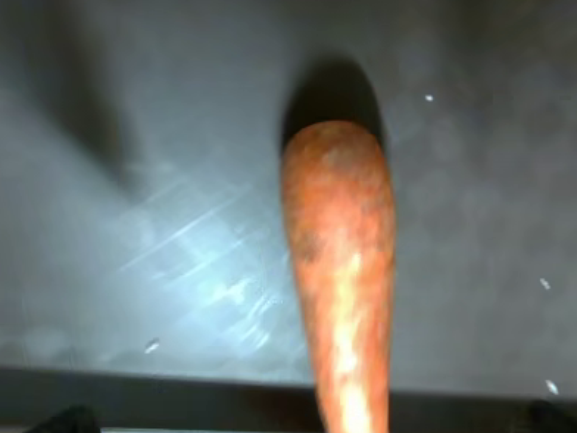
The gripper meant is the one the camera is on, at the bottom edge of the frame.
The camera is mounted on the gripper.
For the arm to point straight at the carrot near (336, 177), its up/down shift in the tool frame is 4.2 cm up.
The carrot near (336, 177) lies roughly 5.3 cm from the fingertips.
